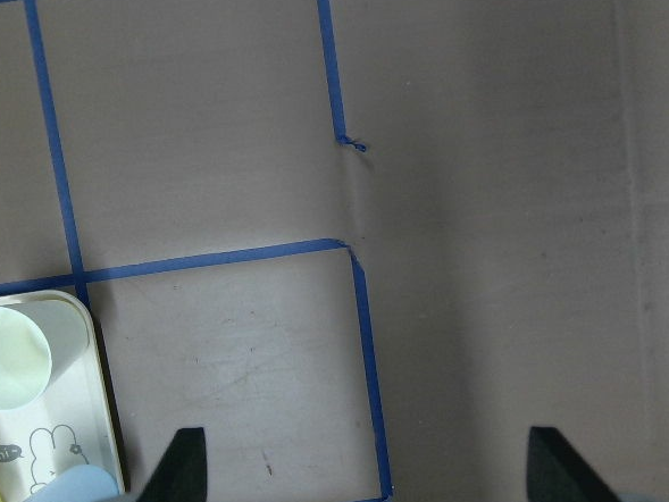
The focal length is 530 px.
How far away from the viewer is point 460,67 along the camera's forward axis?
43.7cm

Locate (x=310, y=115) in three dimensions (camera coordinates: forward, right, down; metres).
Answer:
(0.440, -0.020, -0.114)

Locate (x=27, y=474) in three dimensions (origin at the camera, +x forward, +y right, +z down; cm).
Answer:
(47.2, -27.6, 20.1)

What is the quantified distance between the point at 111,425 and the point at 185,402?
6.7 centimetres

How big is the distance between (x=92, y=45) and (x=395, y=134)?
26.2 centimetres

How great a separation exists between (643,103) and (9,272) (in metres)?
0.559

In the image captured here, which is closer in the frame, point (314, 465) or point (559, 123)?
point (559, 123)

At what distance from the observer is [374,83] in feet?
1.437

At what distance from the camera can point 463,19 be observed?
43.4 cm

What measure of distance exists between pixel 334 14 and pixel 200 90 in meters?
0.127

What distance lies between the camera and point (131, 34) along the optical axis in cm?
43.3

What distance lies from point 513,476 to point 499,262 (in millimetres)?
194

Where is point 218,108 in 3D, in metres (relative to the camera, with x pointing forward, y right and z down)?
(0.439, -0.097, -0.119)

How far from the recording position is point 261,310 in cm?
45.7

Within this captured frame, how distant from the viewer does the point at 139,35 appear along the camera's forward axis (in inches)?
17.04

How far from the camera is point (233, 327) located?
1.504ft

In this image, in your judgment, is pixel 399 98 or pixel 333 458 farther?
pixel 333 458

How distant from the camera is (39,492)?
41.6cm

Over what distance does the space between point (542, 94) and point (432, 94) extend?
9.2 cm

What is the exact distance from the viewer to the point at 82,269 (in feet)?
1.489
